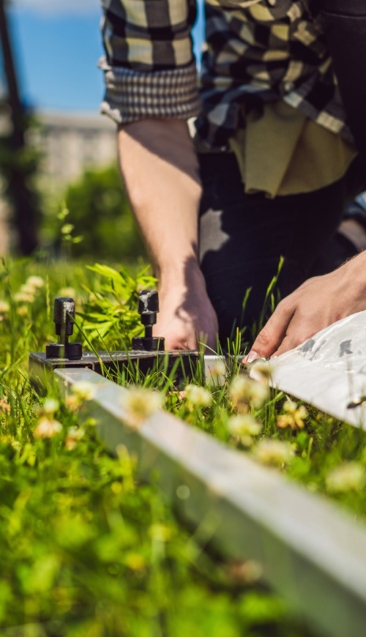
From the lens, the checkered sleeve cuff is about 1126 mm away.
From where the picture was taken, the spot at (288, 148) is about 1110 mm away.
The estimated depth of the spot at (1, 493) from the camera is 658 mm.
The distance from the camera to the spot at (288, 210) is 1158 mm.
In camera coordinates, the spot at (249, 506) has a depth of 575 mm.
